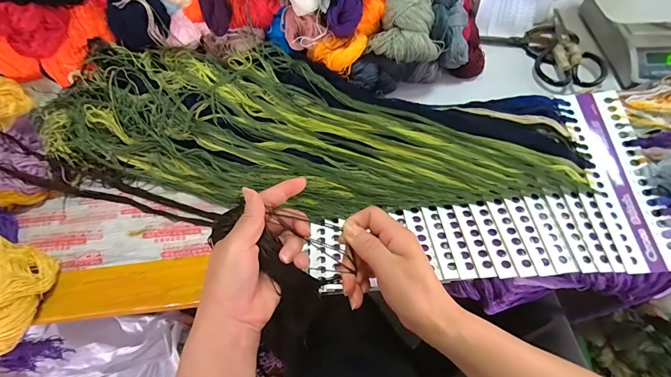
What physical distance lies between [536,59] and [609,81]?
12.7 centimetres

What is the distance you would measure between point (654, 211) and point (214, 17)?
0.619m

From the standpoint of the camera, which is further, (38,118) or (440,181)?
(38,118)

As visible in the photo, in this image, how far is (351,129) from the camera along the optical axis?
20.51 inches

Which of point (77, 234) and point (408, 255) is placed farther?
point (77, 234)

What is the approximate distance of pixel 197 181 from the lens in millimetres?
534

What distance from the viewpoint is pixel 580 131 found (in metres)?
0.467

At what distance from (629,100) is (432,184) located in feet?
0.999

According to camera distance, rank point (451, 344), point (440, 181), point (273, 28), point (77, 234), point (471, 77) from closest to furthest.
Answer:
point (451, 344)
point (440, 181)
point (77, 234)
point (273, 28)
point (471, 77)

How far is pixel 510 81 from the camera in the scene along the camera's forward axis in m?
0.644

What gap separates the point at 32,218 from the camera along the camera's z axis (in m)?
0.530

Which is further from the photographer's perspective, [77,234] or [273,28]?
[273,28]

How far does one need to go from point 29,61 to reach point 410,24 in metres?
0.601

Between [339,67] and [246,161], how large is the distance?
204 mm

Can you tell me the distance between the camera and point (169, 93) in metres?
0.526

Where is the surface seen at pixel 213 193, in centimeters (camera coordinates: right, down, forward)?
(-17.7, 0.7, 52.4)

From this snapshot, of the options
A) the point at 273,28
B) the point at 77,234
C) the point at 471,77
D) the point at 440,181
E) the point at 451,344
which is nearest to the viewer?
the point at 451,344

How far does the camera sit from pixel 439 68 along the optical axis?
61.5 cm

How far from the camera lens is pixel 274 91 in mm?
549

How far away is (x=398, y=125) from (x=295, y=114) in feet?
0.515

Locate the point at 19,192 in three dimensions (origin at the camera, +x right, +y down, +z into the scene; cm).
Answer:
(-45.0, 0.6, 51.5)

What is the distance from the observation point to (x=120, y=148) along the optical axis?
53.5 cm

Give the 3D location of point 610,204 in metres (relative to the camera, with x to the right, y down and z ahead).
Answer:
(0.329, 0.019, 0.425)
